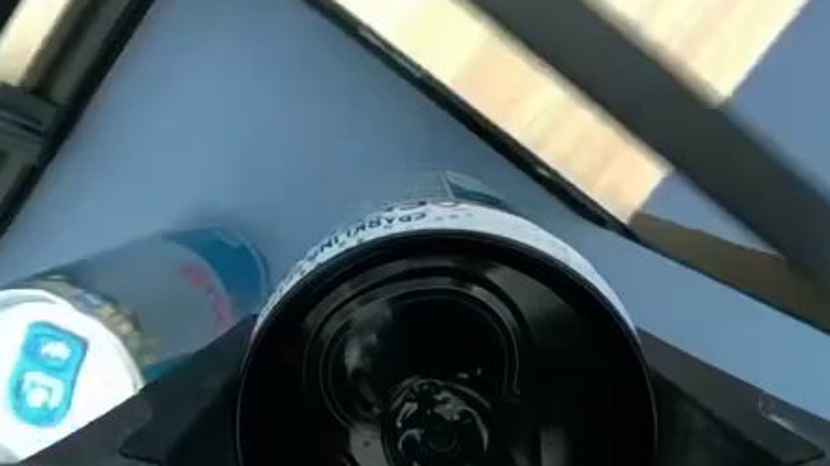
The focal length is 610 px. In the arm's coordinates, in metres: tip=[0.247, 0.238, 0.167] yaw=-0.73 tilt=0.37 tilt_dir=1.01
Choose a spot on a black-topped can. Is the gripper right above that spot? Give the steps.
Black-topped can: at (447, 406)
Spot straight below the gripper: (433, 348)
Error right in the image: about 0.001 m
Error up in the image: about -0.003 m
Image right, in the arm's axes = (cos(yaw), sin(yaw)) = (cos(-0.73), sin(-0.73)) = (0.745, -0.667)
Image up, in the arm's axes = (-sin(yaw), cos(yaw)) = (0.667, 0.745)
Move = error right * image right + error up * image up = 0.001 * (0.745, -0.667) + (-0.003) * (0.667, 0.745) = (-0.001, -0.003) m
Goal = tip + move = (0.247, 0.238) + (-0.001, -0.003) = (0.246, 0.235) m
Length of the move = sqrt((-0.001)^2 + (-0.003)^2) = 0.003 m
Lined up (within 0.02 m)? 0.003 < 0.02, so yes
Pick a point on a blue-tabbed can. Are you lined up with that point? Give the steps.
Blue-tabbed can: at (34, 367)
Spot straight below the gripper: (433, 348)
Error right in the image: about -0.090 m
Error up in the image: about -0.008 m
Image right, in the arm's axes = (cos(yaw), sin(yaw)) = (cos(-0.73), sin(-0.73)) = (0.745, -0.667)
Image up, in the arm's axes = (-sin(yaw), cos(yaw)) = (0.667, 0.745)
Move = error right * image right + error up * image up = -0.090 * (0.745, -0.667) + (-0.008) * (0.667, 0.745) = (-0.072, 0.054) m
Goal = tip + move = (0.247, 0.238) + (-0.072, 0.054) = (0.175, 0.292) m
Length of the move = sqrt((-0.072)^2 + 0.054^2) = 0.090 m
Lined up (within 0.02 m)? 0.090 >= 0.02, so no
